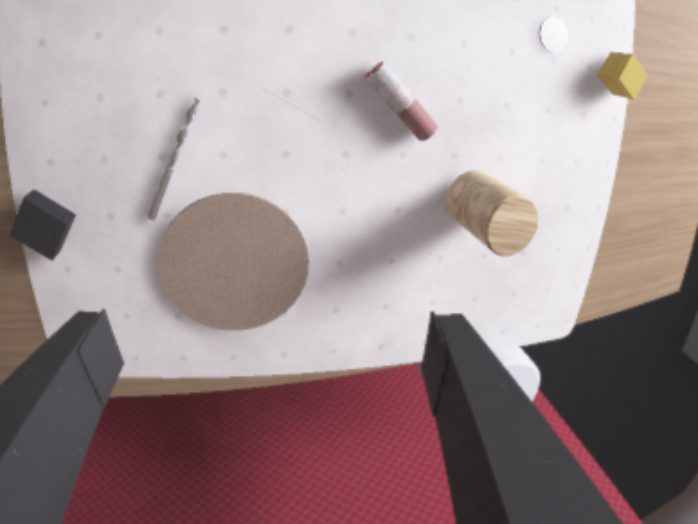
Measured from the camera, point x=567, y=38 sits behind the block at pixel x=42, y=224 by 4 centimeters.
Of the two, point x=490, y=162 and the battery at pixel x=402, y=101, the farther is point x=490, y=162.
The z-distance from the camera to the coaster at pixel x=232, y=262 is 26 centimeters.
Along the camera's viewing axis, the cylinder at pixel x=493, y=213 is 23 centimeters out.
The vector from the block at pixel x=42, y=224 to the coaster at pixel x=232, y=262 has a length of 12 centimeters.
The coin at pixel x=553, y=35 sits 24 centimeters from the camera.
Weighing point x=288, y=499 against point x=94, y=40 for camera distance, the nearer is point x=94, y=40.
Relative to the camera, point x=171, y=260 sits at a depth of 25 centimeters.
